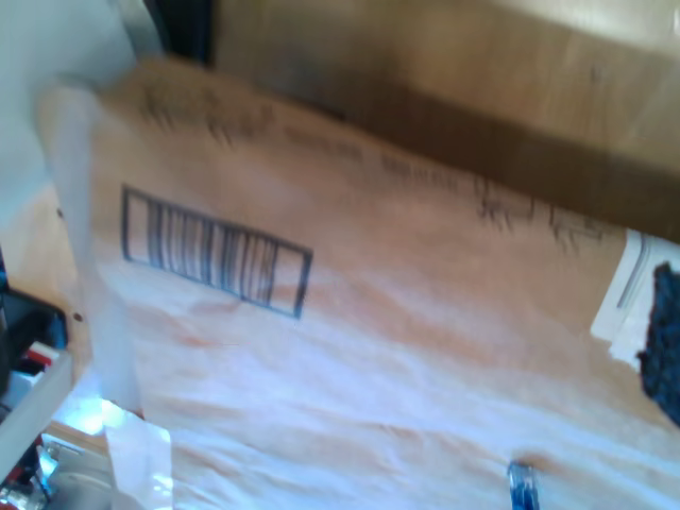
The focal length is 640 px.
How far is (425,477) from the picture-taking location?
1.143ft

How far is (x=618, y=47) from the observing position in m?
0.245

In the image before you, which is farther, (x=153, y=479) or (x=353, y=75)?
(x=153, y=479)

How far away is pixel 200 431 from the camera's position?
393 mm

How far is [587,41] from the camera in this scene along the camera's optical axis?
247mm

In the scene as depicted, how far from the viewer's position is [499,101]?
0.887 ft

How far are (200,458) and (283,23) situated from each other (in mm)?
272

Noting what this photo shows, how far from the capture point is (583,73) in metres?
0.254

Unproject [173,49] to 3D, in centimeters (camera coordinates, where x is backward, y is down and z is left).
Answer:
(-29.9, -9.6, 7.5)

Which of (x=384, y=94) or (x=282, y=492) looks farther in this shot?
(x=282, y=492)

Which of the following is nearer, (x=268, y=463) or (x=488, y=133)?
(x=488, y=133)

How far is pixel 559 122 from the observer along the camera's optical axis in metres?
0.268

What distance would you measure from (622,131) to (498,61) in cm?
5.7

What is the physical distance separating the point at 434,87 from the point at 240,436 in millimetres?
229

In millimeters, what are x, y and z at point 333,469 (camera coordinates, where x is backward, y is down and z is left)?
(-373, 120, 3)

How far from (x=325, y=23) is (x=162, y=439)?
27.7 centimetres

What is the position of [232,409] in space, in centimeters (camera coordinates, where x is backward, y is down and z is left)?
(-36.6, 8.5, 5.9)

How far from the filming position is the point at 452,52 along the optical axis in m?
0.265

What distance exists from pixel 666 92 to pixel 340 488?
0.270 metres

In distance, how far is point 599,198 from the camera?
28.1cm

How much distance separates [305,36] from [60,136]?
0.361 ft
